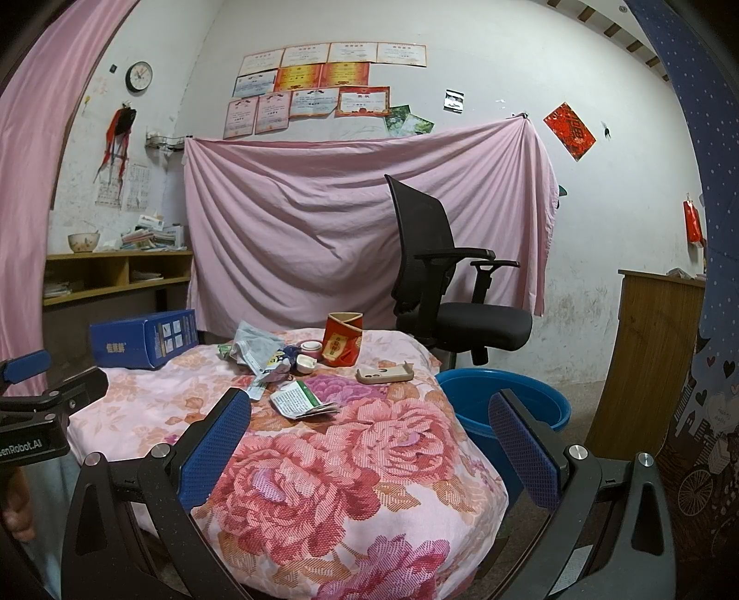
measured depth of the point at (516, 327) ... 764mm
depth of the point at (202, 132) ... 1244mm
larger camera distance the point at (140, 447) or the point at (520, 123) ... The point at (520, 123)
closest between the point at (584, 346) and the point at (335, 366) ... The point at (335, 366)
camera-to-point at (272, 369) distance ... 328mm
